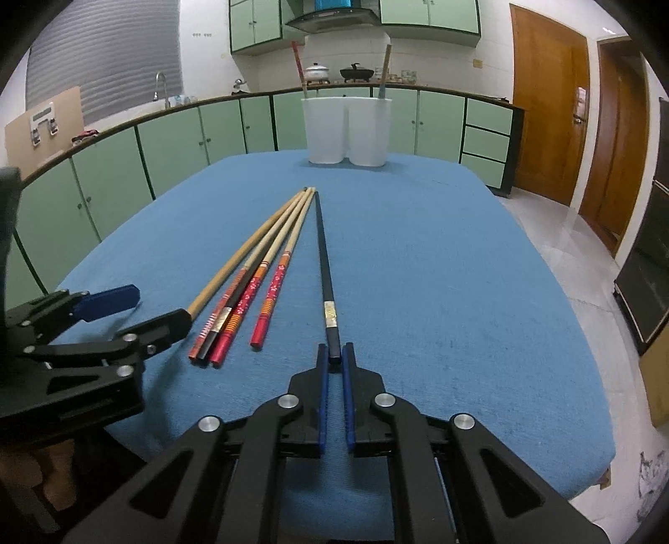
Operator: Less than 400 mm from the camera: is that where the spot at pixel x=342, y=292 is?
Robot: Yes
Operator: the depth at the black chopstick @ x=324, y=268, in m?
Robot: About 0.183 m
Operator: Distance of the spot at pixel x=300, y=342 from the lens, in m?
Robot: About 0.141 m
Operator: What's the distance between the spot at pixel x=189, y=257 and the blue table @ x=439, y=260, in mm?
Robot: About 223 mm
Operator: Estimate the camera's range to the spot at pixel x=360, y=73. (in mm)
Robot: About 1665 mm
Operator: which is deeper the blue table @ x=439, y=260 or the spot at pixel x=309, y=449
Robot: The blue table @ x=439, y=260
